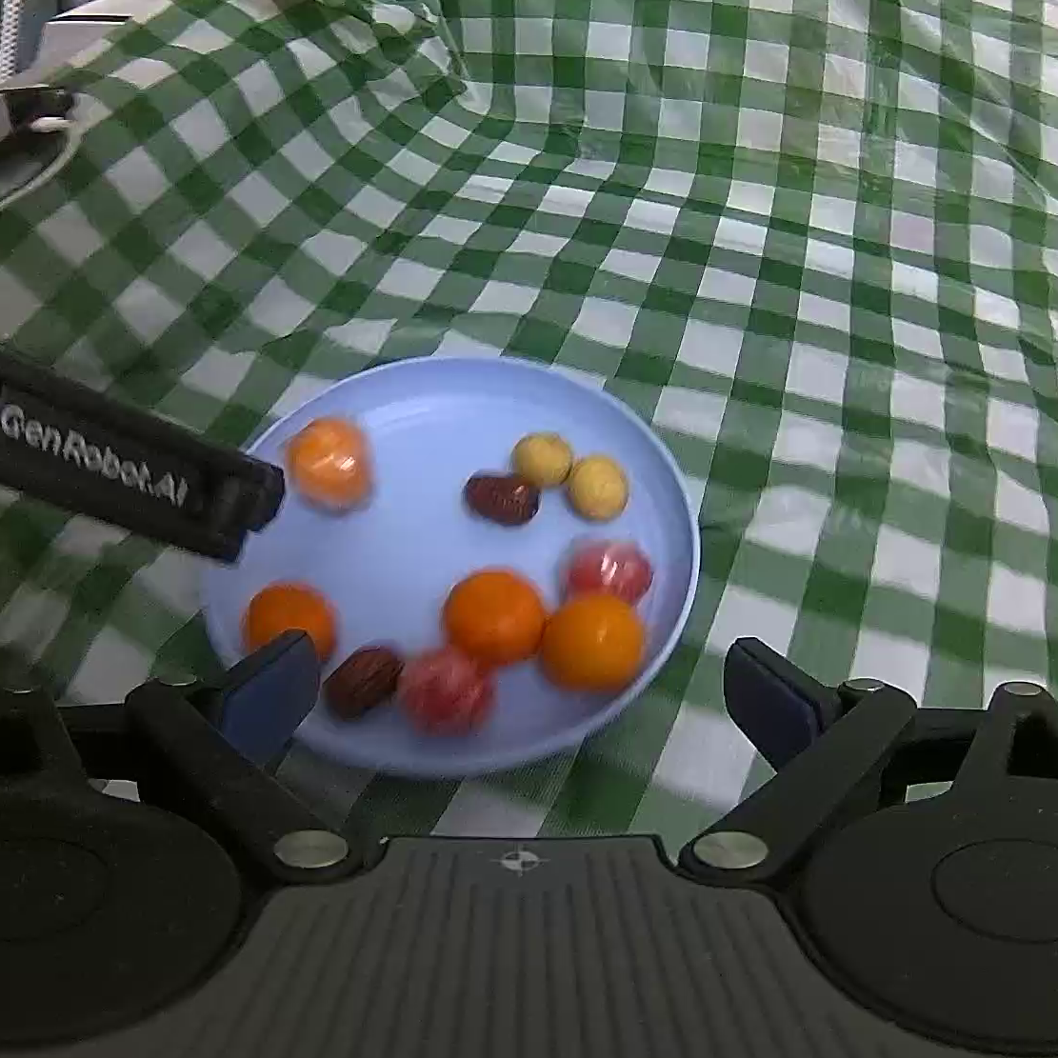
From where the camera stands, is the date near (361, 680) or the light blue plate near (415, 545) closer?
The date.
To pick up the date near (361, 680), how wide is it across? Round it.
2 cm.
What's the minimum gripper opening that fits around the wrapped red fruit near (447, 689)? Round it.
3 cm.
